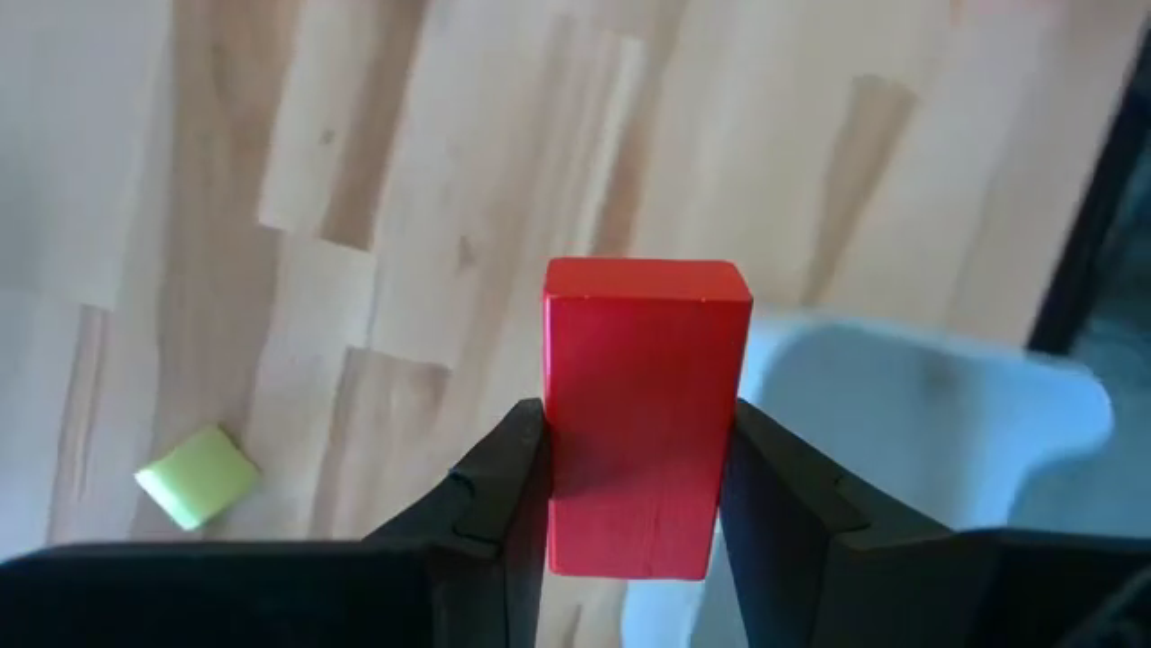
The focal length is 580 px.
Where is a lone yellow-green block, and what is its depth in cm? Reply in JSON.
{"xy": [198, 477], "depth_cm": 22.9}
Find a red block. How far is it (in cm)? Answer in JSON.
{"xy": [650, 423], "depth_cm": 9.3}
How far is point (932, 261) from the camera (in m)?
0.276
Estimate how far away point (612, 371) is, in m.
0.089
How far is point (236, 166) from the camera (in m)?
0.225
